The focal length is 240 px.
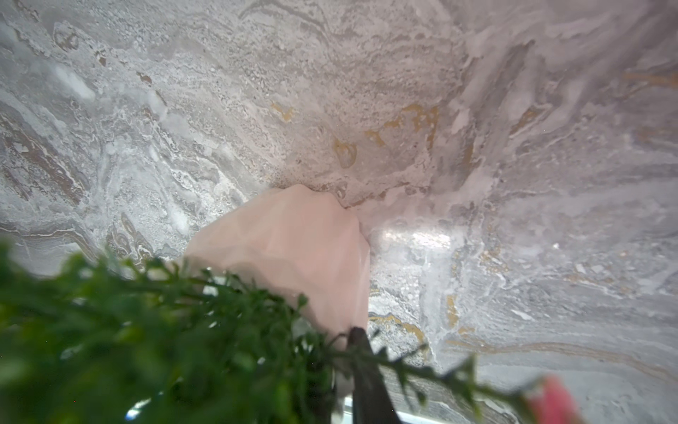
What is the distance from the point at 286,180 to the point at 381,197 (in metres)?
0.060

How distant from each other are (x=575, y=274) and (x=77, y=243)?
0.386 meters

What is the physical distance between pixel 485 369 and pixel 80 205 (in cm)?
34.2

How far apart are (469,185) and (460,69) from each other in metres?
0.054

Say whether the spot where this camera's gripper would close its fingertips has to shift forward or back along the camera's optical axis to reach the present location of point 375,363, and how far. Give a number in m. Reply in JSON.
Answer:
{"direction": "back", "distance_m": 0.017}

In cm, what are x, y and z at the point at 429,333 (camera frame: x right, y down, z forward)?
(6.1, 8.0, 16.2)

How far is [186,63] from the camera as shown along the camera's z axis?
0.470ft

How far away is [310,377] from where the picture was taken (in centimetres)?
7.1

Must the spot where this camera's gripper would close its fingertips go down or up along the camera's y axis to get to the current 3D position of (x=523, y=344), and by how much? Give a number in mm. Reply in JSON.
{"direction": "down", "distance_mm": 29}

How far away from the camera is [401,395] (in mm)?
185

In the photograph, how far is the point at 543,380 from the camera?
15.3 centimetres

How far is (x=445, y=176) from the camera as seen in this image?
0.129 meters

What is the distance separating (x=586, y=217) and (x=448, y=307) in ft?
0.276

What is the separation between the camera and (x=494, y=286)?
0.141 m

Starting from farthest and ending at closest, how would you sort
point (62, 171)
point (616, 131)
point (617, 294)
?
point (62, 171)
point (617, 294)
point (616, 131)

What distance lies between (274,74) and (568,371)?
243 millimetres

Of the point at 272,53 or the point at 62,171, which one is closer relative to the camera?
the point at 272,53

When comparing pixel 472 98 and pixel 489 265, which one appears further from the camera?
pixel 489 265

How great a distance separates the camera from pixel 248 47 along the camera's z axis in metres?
0.132

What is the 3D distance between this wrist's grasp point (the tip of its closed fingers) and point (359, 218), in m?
0.070

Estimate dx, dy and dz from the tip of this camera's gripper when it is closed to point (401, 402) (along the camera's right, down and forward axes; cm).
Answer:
(4.9, 9.3, 9.3)

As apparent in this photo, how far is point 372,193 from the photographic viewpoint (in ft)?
0.463

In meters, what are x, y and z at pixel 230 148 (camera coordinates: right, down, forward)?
(-0.071, -0.036, 0.154)

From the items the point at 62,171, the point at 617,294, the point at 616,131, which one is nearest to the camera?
the point at 616,131

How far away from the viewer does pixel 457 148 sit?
0.405ft

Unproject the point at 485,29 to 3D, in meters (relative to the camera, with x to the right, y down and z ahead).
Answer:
(0.065, -0.074, 0.106)

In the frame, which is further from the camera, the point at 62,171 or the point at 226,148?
the point at 62,171
